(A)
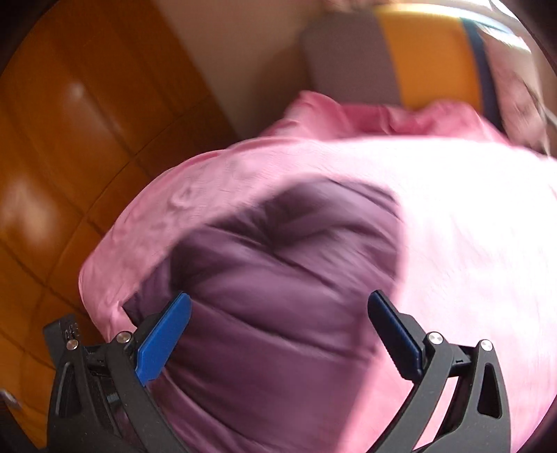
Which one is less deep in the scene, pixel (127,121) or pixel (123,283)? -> pixel (123,283)
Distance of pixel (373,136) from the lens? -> 0.715 meters
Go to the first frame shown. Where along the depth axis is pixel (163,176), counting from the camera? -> 0.711 meters
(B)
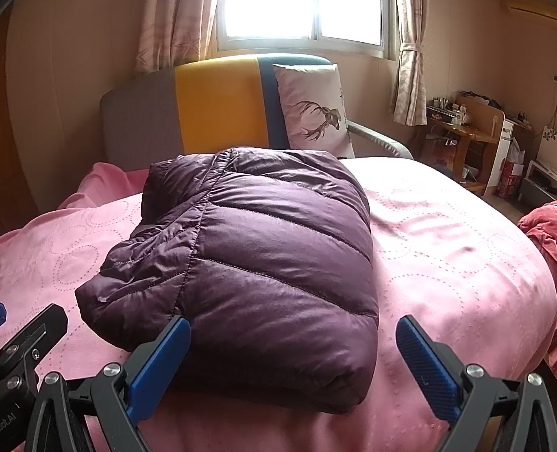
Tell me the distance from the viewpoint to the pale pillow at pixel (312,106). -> 1.024 meters
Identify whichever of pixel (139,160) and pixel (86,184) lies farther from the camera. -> pixel (139,160)
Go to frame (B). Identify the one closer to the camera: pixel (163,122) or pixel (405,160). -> pixel (405,160)
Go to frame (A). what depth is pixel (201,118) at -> 1.169 meters
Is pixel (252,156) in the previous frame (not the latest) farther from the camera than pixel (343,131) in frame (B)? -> no
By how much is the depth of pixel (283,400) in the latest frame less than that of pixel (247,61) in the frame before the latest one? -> 0.791 meters
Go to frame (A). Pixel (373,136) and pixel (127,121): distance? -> 1.176 meters
